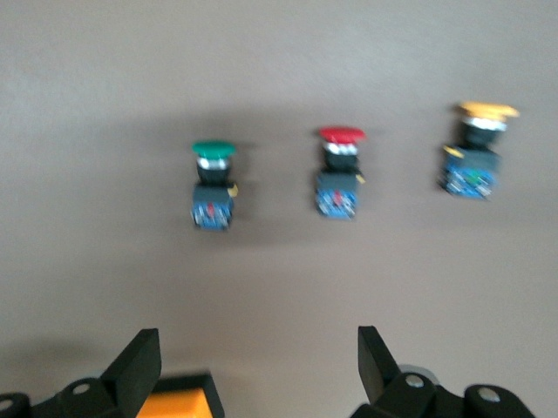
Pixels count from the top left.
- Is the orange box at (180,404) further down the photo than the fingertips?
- Yep.
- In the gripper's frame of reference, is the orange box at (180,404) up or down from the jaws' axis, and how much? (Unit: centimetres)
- The gripper should go 17.6 cm down.
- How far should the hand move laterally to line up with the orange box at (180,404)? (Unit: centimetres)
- It comes to 9.8 cm left.
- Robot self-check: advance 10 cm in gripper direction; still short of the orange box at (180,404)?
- Yep.
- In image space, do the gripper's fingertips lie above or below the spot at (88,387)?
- The gripper's fingertips appear above the spot at (88,387) in the frame.
